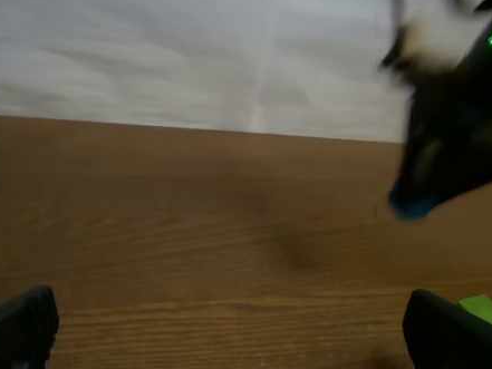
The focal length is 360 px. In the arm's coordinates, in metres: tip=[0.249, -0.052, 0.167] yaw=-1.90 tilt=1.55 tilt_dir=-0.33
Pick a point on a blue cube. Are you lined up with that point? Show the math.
Blue cube: at (420, 209)
Going straight down, the gripper lands: below the image
Offset right in the image ≈ 0.152 m
Offset up in the image ≈ 0.181 m
Image right, in the arm's axes = (cos(yaw), sin(yaw)) = (cos(-1.90), sin(-1.90)) = (-0.323, -0.946)
Image up, in the arm's axes = (-sin(yaw), cos(yaw)) = (0.946, -0.323)
Move = offset right * image right + offset up * image up = 0.152 * (-0.323, -0.946) + 0.181 * (0.946, -0.323) = (0.122, -0.202) m
Target = tip + move = (0.249, -0.052) + (0.122, -0.202) = (0.371, -0.254) m
Length of the move = sqrt(0.122^2 + (-0.202)^2) = 0.236 m
Lined up (within 0.02 m)? 0.236 >= 0.02, so no
